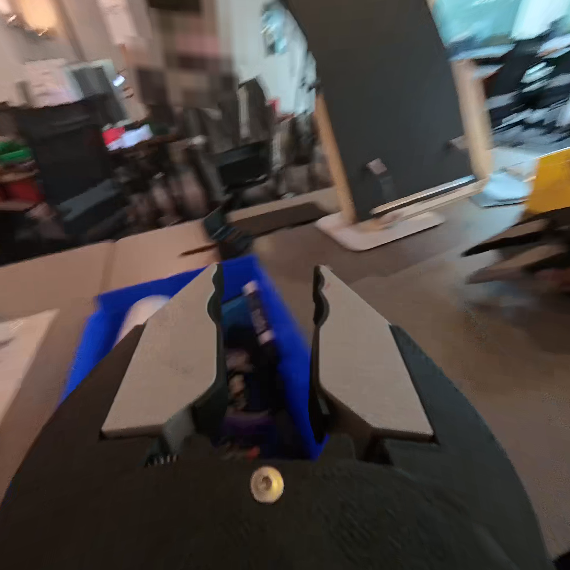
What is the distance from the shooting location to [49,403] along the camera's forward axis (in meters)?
0.329

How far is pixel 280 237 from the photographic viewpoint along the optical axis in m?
0.622

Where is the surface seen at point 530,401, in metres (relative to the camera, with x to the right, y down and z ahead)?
(0.253, 0.122, 0.301)

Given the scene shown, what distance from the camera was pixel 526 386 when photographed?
0.314 m

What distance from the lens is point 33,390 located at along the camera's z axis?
0.345 m

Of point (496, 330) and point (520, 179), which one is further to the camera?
point (520, 179)

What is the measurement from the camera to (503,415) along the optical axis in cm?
29.1

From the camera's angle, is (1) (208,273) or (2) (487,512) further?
(1) (208,273)

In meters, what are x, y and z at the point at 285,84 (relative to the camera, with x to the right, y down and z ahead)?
(-0.021, -3.525, 4.984)

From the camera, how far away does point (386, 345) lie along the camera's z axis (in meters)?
0.086

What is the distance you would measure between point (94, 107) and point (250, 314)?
148.2 cm

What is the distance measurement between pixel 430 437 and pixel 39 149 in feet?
5.256

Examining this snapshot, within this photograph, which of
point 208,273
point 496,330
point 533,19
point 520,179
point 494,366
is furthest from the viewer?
point 533,19

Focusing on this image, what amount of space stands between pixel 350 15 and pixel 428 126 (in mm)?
211

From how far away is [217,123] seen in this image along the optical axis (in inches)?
67.15

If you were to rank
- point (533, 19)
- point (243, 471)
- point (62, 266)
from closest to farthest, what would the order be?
1. point (243, 471)
2. point (62, 266)
3. point (533, 19)

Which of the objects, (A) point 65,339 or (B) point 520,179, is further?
(B) point 520,179

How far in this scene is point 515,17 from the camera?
5188mm

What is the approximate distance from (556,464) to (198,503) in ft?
1.152

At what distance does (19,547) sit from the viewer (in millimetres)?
42

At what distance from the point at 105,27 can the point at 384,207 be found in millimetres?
6166

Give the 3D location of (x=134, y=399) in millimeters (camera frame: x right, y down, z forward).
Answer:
(-38, 29, 66)

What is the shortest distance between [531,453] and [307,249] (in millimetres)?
425
